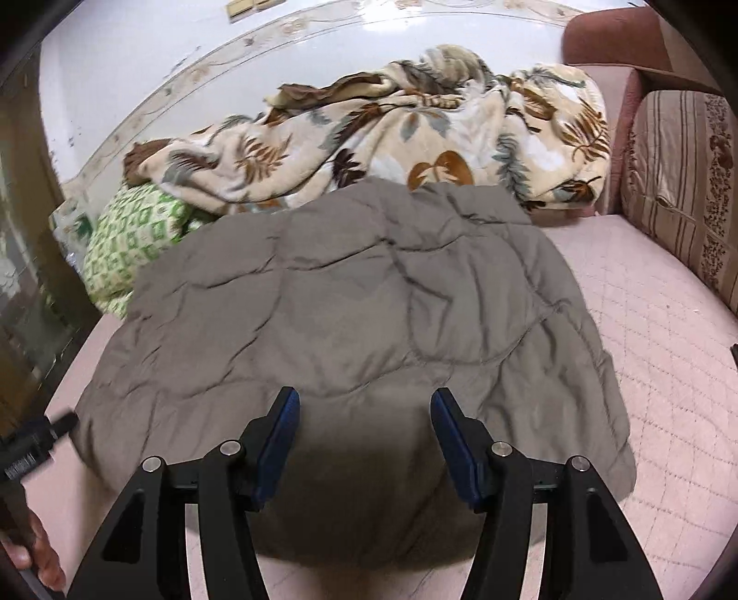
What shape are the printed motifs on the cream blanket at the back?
The motifs are shaped like leaves.
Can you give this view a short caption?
Grey quilted item on pink bedding
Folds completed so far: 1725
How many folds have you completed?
1725 folds
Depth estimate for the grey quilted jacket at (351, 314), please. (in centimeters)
17.4cm
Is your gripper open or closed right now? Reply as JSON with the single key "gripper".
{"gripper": "open"}
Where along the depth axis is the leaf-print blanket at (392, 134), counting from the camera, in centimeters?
39.8cm
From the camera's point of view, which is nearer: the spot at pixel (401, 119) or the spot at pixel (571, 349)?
The spot at pixel (571, 349)
